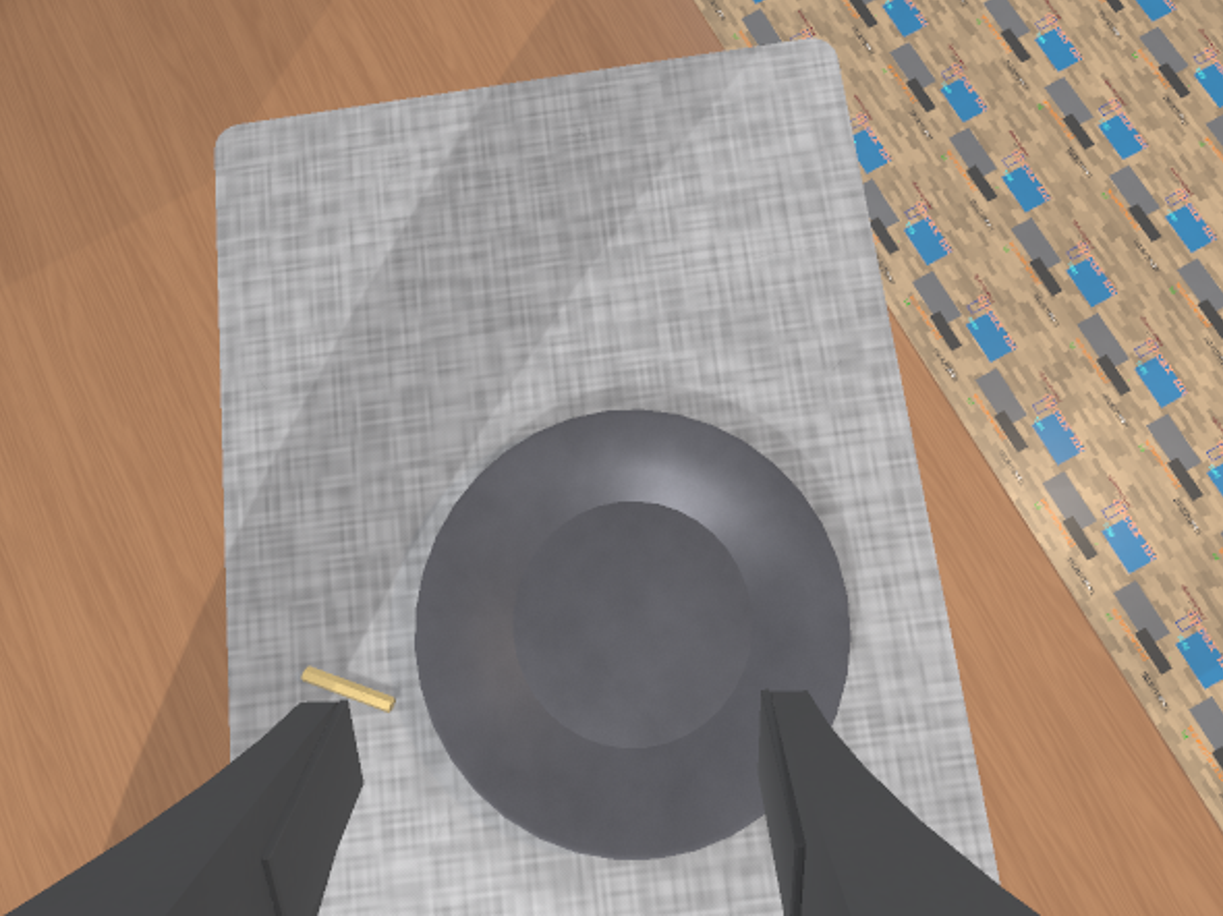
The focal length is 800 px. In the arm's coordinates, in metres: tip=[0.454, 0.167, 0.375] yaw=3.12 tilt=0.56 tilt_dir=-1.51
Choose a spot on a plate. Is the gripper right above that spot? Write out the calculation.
Plate: pixel (627, 631)
Spot straight below the gripper: (659, 607)
Error right in the image ≈ -0.017 m
Error up in the image ≈ -0.011 m
Image right, in the arm's axes = (cos(yaw), sin(yaw)) = (cos(3.12), sin(3.12)) = (-1.000, 0.022)
Image up, in the arm's axes = (-sin(yaw), cos(yaw)) = (-0.022, -1.000)
Move = error right × image right + error up × image up = -0.017 × (-1.000, 0.022) + (-0.011) × (-0.022, -1.000) = (0.017, 0.011) m
New position = tip + move = (0.454, 0.167) + (0.017, 0.011) = (0.471, 0.178) m
Length of the move = √(0.017² + 0.011²) = 0.02025 m
Lined up (within 0.02 m)? 0.02025 ≥ 0.02, so no
